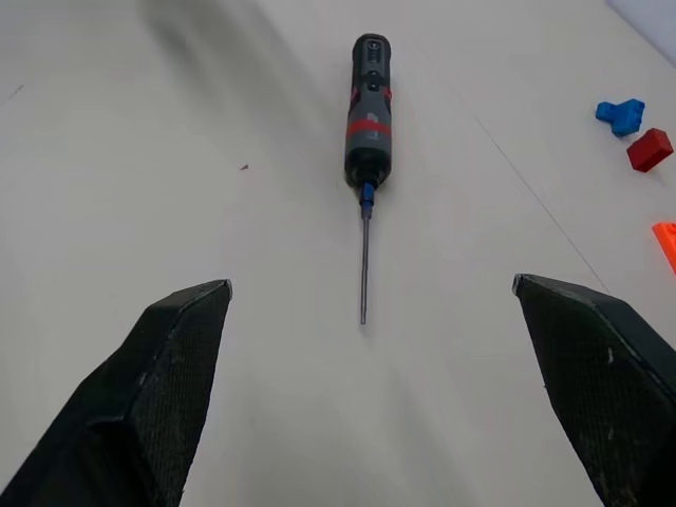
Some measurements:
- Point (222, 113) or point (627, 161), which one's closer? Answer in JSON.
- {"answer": "point (222, 113)"}
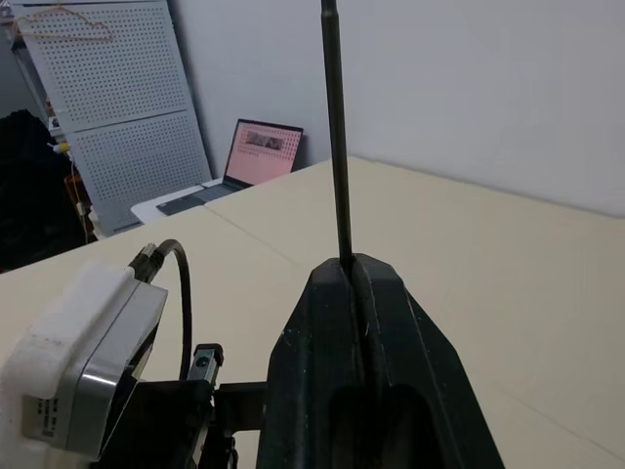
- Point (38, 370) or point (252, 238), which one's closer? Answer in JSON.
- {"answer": "point (38, 370)"}
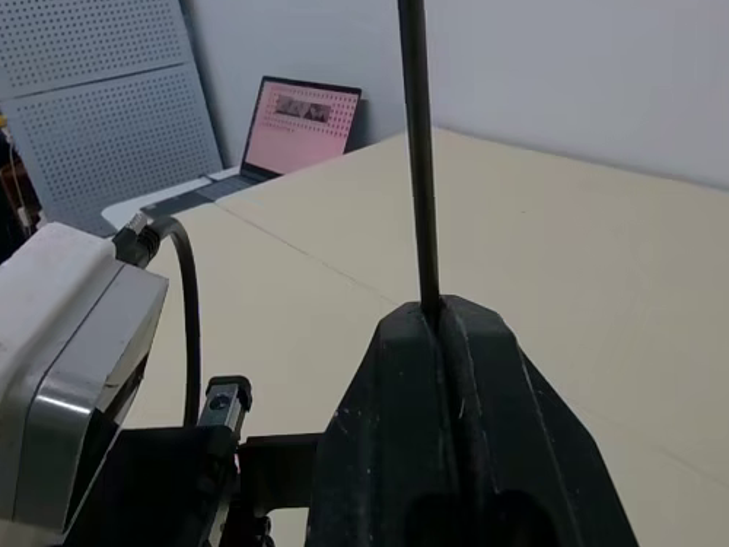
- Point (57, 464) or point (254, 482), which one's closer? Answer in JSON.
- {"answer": "point (57, 464)"}
